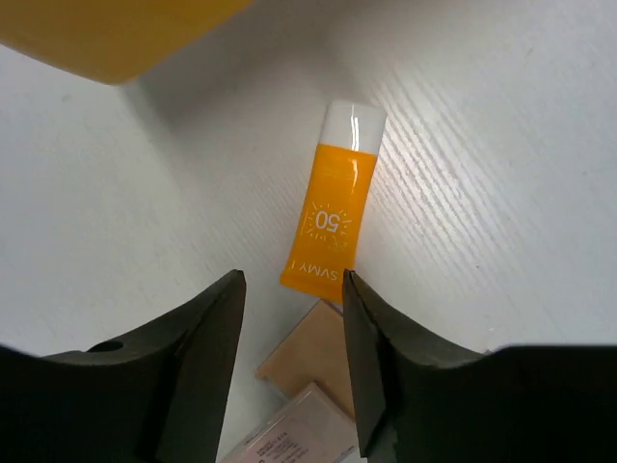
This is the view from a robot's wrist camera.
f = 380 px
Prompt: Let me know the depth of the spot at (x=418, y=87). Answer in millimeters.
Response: 221 mm.

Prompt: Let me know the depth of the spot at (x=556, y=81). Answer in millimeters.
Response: 209 mm.

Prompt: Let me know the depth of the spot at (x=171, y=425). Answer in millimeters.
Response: 73 mm.

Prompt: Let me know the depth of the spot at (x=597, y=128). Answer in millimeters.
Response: 207 mm.

